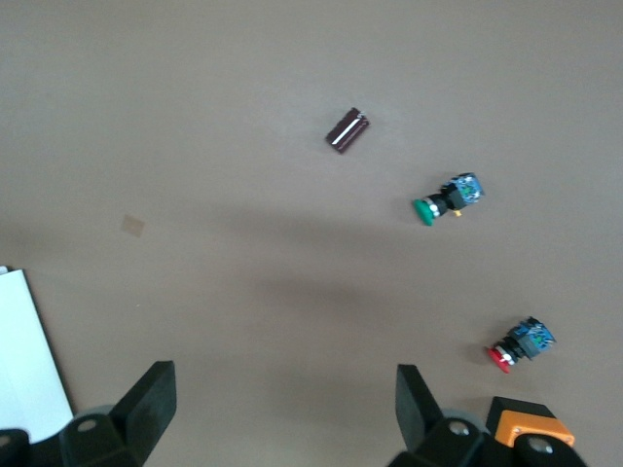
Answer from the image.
Operator: Q: distance between the spot at pixel (32, 95) and the spot at pixel (310, 305), in metres?
Robot: 0.468 m
Operator: please estimate depth for the spot at pixel (310, 305)
Answer in metres.
Robot: 0.526 m
Operator: Which one is closer to the lens, the spot at pixel (248, 53) or the spot at pixel (290, 437), in this image?
Robot: The spot at pixel (248, 53)
Operator: What's the camera depth reading for the spot at pixel (351, 436), in metres?
Robot: 0.558 m
Operator: I'd like the distance from the camera to the spot at pixel (32, 95). Answer in metres.
Robot: 0.499 m
